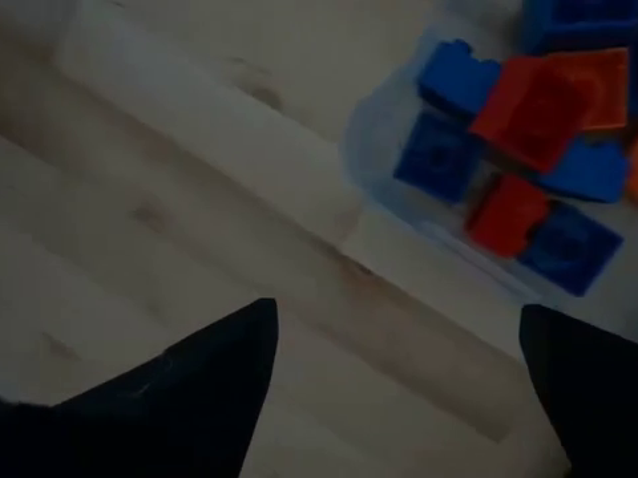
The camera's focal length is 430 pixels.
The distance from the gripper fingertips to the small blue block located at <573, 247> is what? That's about 114 mm.
